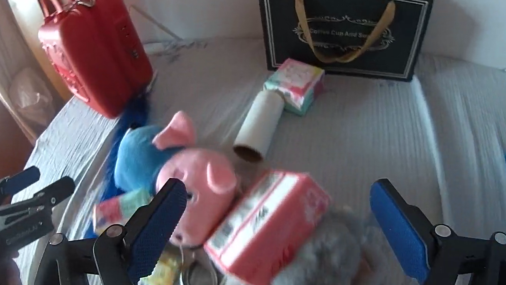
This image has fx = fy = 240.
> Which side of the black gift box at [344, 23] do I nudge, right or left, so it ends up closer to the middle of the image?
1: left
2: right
2
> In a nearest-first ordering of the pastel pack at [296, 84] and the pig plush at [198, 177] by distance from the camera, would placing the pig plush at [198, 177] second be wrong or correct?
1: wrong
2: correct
1
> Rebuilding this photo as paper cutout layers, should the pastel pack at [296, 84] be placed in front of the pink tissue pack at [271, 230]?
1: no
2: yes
1
